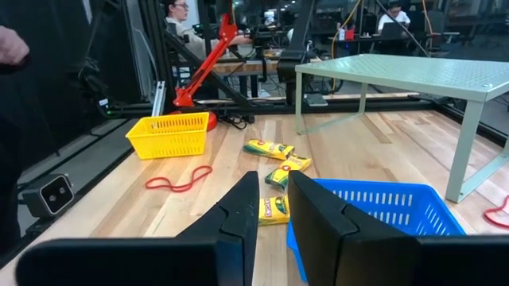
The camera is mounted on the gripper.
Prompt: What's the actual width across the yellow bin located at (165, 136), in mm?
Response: Close to 148 mm.

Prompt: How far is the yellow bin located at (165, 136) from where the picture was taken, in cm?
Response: About 49.7 cm.

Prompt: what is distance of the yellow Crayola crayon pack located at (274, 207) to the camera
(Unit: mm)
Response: 332 mm.

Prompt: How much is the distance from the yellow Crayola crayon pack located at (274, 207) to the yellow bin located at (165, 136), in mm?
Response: About 274 mm, straight-line.

